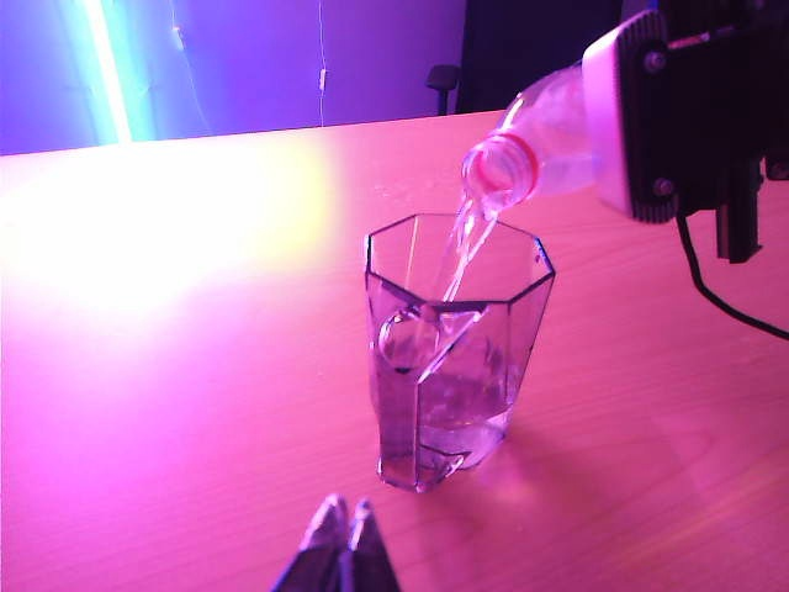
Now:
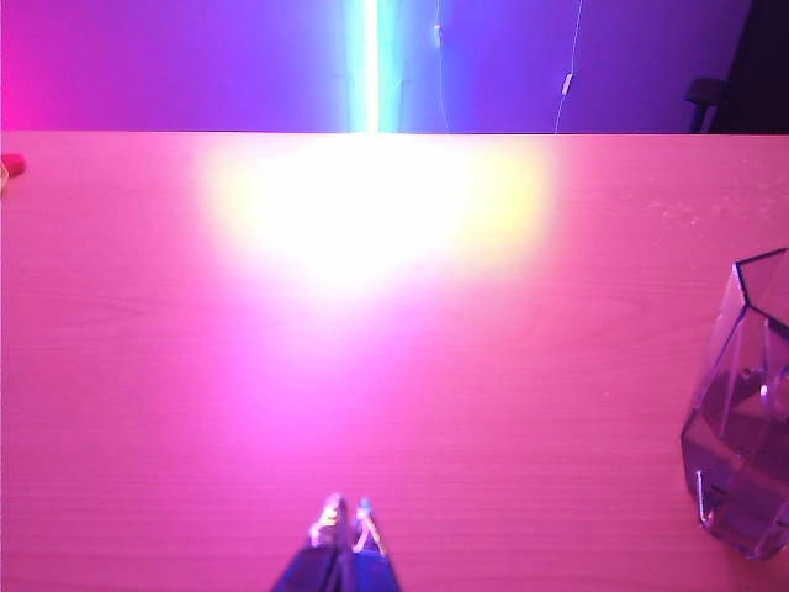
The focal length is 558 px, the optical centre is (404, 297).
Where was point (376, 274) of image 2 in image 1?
[82, 301]
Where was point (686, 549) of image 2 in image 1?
[380, 498]
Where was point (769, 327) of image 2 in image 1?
[382, 287]
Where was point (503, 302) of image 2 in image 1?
[225, 305]
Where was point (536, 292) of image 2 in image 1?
[260, 289]
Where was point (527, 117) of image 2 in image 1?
[291, 115]
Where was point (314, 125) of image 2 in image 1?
[58, 141]
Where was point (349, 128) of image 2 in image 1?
[98, 142]
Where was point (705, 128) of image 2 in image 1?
[451, 110]
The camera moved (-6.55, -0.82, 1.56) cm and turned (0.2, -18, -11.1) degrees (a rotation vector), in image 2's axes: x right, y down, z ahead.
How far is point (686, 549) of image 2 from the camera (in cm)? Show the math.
Same point in image 1: (380, 498)
Lens distortion: small
Without the rotation = (380, 498) rotated by (-0.2, 18, 11.1) degrees = (518, 514)
Shift in x = 518 - 686 = -168 px
Pixels from centre = 518 - 404 = 114 px
Depth = (focal length * move right - pixels from centre * move ahead) / shift = (558 * (-6.55) - 114 * 1.56) / (-168) = (-3654.9 - 177.84) / (-168) = -3832.74 / (-168) = 22.8 cm
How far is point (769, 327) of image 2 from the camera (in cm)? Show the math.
Same point in image 1: (382, 287)
Lens distortion: small
Without the rotation = (382, 287) rotated by (-0.2, 18, 11.1) degrees = (562, 302)
Shift in x = 562 - 769 = -207 px
Pixels from centre = 562 - 404 = 158 px
Depth = (focal length * move right - pixels from centre * move ahead) / shift = (558 * (-6.55) - 158 * 1.56) / (-207) = (-3654.9 - 246.48) / (-207) = -3901.38 / (-207) = 18.8 cm
